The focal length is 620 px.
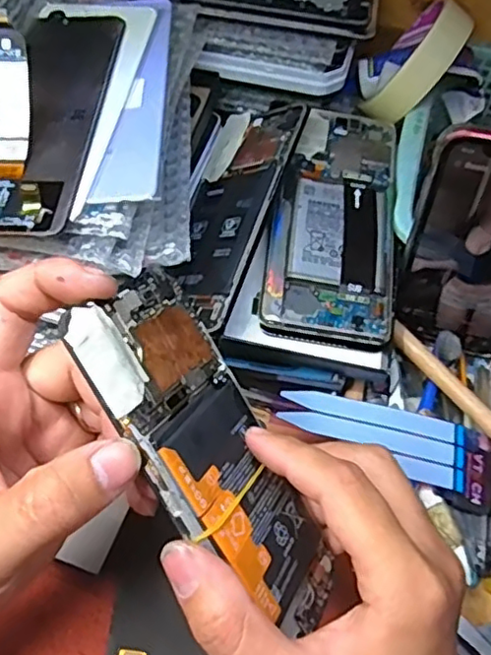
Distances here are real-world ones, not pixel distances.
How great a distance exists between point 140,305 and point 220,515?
0.276ft

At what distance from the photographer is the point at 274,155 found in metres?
0.38

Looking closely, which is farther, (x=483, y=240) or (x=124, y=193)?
(x=483, y=240)

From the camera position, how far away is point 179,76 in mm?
367

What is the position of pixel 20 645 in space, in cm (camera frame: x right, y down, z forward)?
(-11.8, 16.6, 30.9)

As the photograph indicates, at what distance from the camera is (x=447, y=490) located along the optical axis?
345 mm

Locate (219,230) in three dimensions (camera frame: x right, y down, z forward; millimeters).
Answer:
(-16, -56, 371)

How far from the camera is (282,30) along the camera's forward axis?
1.332 feet

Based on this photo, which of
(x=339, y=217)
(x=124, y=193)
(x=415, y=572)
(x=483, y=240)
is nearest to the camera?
(x=415, y=572)

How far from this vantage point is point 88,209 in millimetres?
306

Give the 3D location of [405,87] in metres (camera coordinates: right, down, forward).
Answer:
(0.102, -0.152, 0.411)

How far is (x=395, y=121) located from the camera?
0.42 metres

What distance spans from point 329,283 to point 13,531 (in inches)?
8.98

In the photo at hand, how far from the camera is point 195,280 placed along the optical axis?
0.36m

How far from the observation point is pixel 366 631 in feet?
0.68

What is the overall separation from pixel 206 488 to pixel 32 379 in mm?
77

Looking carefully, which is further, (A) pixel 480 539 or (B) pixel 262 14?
(B) pixel 262 14

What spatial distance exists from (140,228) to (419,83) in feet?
0.69

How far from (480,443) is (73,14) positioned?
351mm

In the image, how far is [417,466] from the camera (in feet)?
1.15

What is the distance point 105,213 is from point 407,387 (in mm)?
208

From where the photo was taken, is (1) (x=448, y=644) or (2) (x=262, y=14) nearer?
(1) (x=448, y=644)

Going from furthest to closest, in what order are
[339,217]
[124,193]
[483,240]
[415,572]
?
[339,217]
[483,240]
[124,193]
[415,572]
